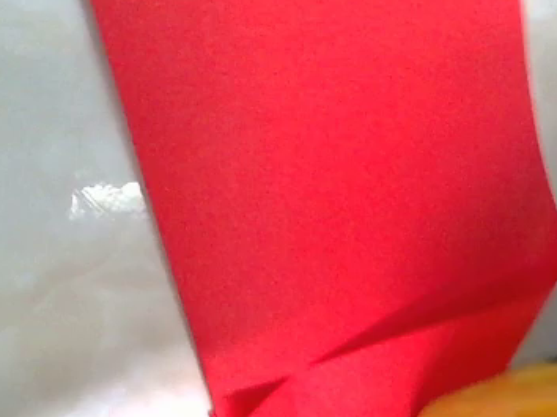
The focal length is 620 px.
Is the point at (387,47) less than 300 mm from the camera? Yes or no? yes
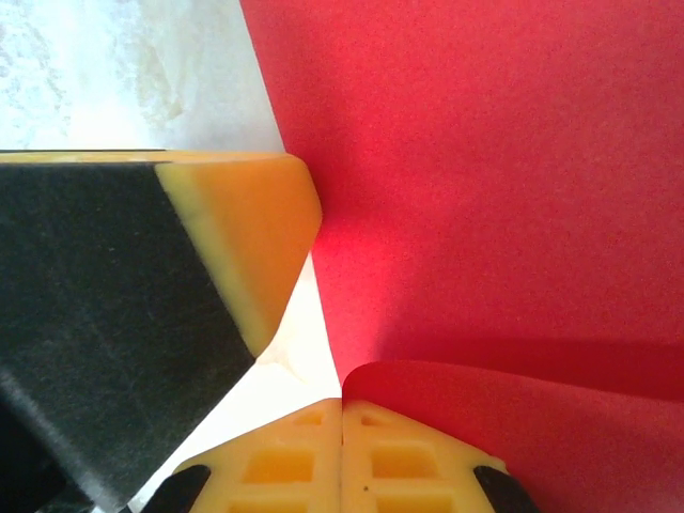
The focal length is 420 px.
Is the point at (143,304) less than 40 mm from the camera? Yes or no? no
